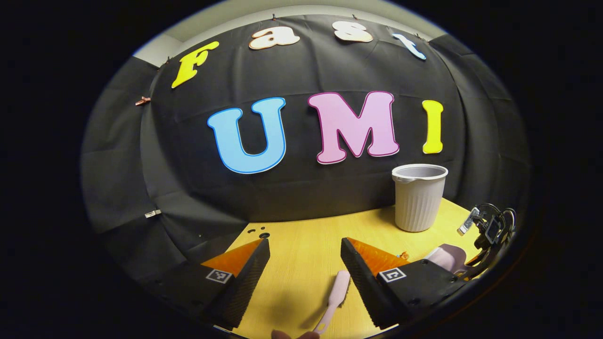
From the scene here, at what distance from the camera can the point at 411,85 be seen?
0.410 metres

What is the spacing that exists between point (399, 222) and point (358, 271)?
49.4 centimetres

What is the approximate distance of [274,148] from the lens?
0.501 m

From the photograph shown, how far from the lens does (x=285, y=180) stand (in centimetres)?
54.8

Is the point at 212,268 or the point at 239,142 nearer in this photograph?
the point at 212,268

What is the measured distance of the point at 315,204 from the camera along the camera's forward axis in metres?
0.585

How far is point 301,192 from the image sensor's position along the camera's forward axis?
569 millimetres

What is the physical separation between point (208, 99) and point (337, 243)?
2.485 feet

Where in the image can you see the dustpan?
(448, 257)

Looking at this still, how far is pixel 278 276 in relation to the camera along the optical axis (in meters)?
0.333

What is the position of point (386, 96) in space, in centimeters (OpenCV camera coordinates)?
(32.2, -33.0, 43.7)

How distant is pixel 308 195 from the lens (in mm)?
574

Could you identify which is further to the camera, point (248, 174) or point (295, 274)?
point (248, 174)

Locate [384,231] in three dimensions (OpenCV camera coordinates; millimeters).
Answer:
(301, 239, 447)

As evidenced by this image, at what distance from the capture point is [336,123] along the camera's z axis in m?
0.472

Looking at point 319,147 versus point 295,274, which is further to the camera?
point 319,147

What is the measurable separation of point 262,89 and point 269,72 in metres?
0.081

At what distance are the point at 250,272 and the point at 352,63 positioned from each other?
2.197 ft

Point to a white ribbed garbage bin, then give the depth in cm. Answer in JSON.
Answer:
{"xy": [419, 197], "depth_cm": 35.4}
